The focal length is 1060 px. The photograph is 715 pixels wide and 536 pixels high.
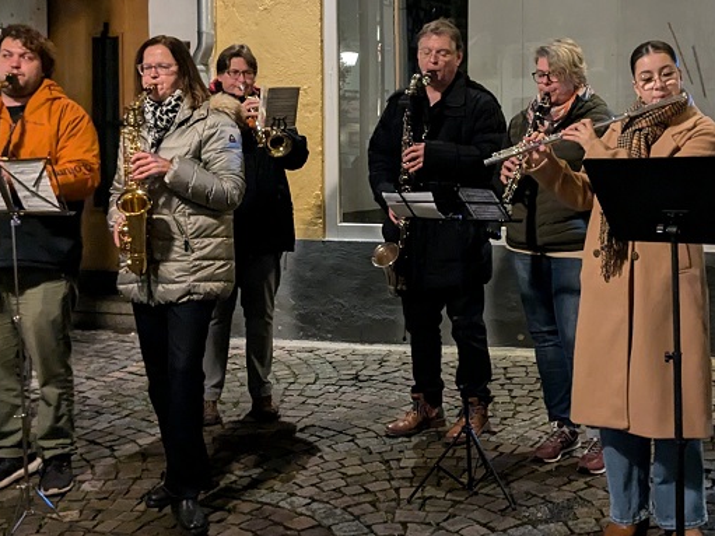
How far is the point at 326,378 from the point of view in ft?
22.3

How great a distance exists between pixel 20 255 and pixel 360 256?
3.34 metres

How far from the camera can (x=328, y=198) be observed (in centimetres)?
800

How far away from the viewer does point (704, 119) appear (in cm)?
369

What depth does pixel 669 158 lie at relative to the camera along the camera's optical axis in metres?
3.10

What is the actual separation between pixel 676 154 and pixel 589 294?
59cm

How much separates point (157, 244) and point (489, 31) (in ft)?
14.6

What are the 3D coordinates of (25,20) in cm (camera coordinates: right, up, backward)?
(-266, 201, -879)

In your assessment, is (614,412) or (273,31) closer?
(614,412)

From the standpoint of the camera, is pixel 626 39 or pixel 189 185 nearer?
pixel 189 185

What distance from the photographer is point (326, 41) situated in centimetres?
789

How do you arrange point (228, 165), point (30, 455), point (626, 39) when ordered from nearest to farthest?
point (228, 165) → point (30, 455) → point (626, 39)

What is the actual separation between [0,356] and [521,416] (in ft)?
8.61

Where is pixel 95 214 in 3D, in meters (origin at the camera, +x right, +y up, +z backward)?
(-2.10, 0.44, -8.86)

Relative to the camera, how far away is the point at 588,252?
381 cm

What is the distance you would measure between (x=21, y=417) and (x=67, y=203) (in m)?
0.99

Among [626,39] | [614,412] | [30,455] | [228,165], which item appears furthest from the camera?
[626,39]

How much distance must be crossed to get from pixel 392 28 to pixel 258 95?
110 inches

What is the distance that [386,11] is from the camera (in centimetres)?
827

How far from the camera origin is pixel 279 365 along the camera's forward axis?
7.19m

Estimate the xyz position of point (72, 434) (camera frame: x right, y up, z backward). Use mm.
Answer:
(-1282, -748, -5051)

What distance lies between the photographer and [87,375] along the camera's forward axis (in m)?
7.03

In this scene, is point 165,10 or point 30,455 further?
point 165,10
